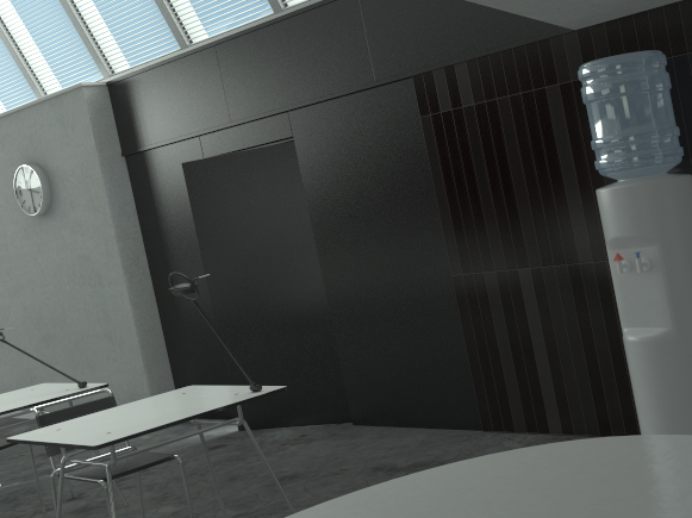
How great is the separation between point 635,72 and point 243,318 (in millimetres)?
3422

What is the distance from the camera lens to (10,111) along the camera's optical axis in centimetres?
851

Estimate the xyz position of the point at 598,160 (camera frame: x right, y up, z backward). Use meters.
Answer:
(1.08, 0.42, -4.46)

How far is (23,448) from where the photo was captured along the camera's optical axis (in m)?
7.87

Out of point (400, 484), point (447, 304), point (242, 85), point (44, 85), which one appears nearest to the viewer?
point (400, 484)

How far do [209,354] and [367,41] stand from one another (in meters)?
2.75

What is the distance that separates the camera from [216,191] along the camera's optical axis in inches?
271

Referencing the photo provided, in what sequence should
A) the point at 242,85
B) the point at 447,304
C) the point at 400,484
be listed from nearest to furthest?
the point at 400,484 → the point at 447,304 → the point at 242,85

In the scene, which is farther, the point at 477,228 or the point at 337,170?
the point at 337,170

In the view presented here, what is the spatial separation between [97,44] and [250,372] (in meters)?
2.69

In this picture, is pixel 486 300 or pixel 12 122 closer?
pixel 486 300

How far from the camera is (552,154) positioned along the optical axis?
5.13m

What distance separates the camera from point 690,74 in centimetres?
454

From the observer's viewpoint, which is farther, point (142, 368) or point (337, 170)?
point (142, 368)

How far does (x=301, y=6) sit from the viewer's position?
246 inches

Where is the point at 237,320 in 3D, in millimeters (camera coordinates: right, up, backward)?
(-704, -404, -6949)

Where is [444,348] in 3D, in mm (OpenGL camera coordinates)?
(556, -501, -5910)

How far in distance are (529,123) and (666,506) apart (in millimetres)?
3620

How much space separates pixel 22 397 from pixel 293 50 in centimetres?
251

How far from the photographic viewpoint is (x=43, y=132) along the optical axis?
823 cm

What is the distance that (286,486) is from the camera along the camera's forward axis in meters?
5.39

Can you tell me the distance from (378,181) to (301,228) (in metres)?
0.79

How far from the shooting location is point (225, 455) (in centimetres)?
639
